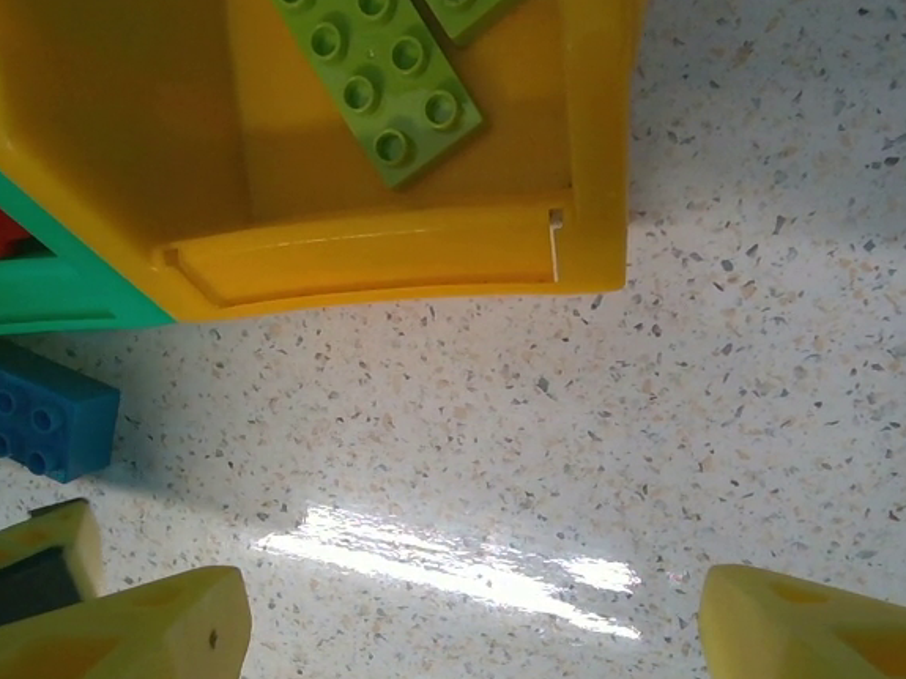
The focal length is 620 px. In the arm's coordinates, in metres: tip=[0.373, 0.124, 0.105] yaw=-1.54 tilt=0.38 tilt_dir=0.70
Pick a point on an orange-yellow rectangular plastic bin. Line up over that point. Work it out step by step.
Orange-yellow rectangular plastic bin: pixel (401, 256)
Where the gripper would land: (548, 433)
Gap right in the picture ~ -0.028 m
Gap up in the picture ~ 0.051 m
Picture right, in the arm's axes = (cos(yaw), sin(yaw)) = (cos(-1.54), sin(-1.54)) = (0.031, -1.000)
Picture up, in the arm's axes = (-sin(yaw), cos(yaw)) = (1.000, 0.031)
Move = gap right * picture right + gap up * picture up = -0.028 * (0.031, -1.000) + 0.051 * (1.000, 0.031) = (0.050, 0.030) m
Target = tip + move = (0.373, 0.124) + (0.050, 0.030) = (0.423, 0.154) m
Length of the move = sqrt(0.050**2 + 0.030**2) = 0.058 m
Lined up to begin with (within 0.02 m)? 0.058 >= 0.02, so no
